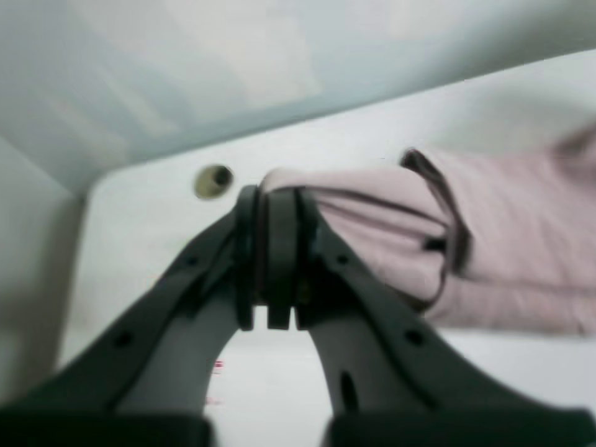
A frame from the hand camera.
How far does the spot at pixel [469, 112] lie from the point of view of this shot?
43.2 centimeters
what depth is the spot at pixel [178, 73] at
42.3 centimeters
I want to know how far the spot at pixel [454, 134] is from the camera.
42.0 centimeters
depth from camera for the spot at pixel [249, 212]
9.9 centimeters
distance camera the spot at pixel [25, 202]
47.7 centimeters
